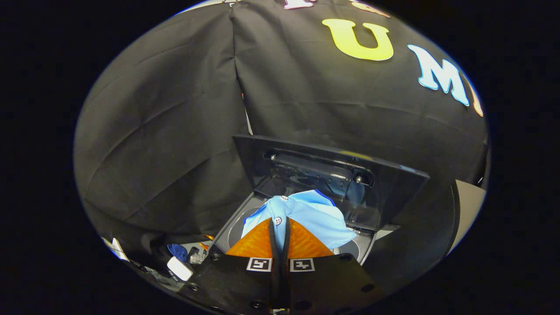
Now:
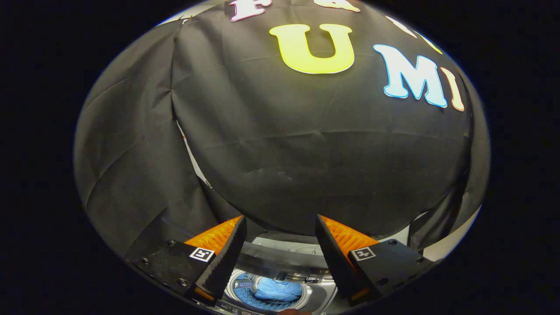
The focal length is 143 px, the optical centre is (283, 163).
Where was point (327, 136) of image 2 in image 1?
[370, 109]
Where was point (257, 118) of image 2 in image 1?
[312, 86]
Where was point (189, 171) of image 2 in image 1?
[241, 124]
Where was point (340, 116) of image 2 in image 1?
[382, 94]
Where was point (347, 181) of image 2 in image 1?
[382, 154]
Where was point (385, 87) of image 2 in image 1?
[419, 78]
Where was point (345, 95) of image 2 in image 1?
[386, 78]
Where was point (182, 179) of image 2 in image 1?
[233, 131]
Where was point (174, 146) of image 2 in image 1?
[232, 102]
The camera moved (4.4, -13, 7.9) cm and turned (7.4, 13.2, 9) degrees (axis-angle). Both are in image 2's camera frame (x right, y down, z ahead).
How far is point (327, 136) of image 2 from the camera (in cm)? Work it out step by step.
In image 1: (370, 109)
Lens distortion: too large to triangulate
Depth by eye ≈ 55.0 cm
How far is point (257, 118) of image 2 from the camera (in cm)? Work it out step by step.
In image 1: (312, 86)
Lens distortion: too large to triangulate
Depth by eye ≈ 54.8 cm
